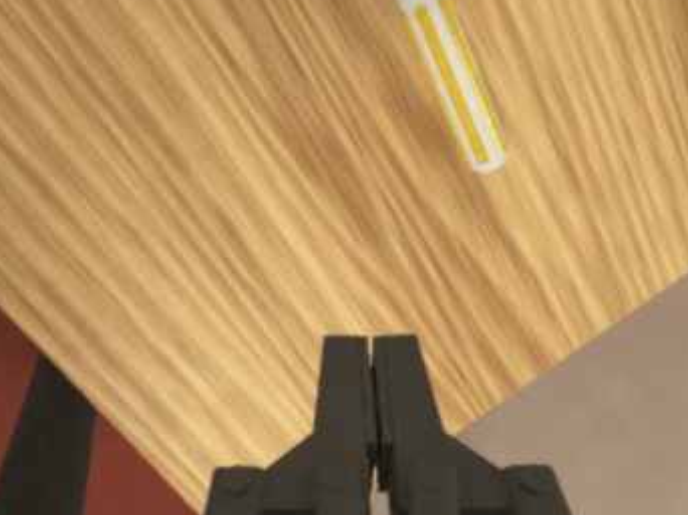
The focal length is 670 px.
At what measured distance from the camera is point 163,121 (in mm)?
226

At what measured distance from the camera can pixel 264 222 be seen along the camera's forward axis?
0.246 metres

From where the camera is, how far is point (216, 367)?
0.844ft

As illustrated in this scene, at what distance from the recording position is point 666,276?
305 millimetres

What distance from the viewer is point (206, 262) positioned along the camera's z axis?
0.801ft

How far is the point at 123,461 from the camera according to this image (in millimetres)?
1080

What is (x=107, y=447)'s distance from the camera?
41.93 inches

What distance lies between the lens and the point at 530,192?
273 millimetres

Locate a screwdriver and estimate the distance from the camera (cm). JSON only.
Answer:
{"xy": [429, 15], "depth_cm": 22.5}
